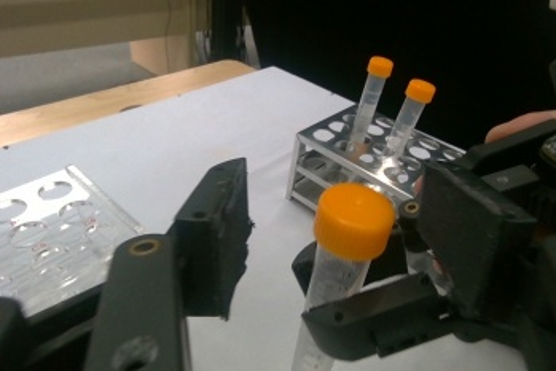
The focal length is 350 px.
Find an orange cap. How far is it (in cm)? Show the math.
Location: (354, 212)
Opposite edges: (317, 209), (390, 234)
Size in pixels = √((390 - 317)² + (234 - 209)²) = 77 px
Physical size ≈ 2.1 cm
Depth = focal length · physical size / size in pixels = 350 · 2.1 / 77 = 9.5 cm
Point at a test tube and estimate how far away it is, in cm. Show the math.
Location: (419, 91)
Opposite edges: (387, 157), (425, 81)
Size in pixels = √((425 - 387)² + (157 - 81)²) = 85 px
Physical size ≈ 6.6 cm
Depth = focal length · physical size / size in pixels = 350 · 6.6 / 85 = 27.2 cm
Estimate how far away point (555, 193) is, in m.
0.12
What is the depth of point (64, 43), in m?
1.34
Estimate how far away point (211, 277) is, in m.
0.08
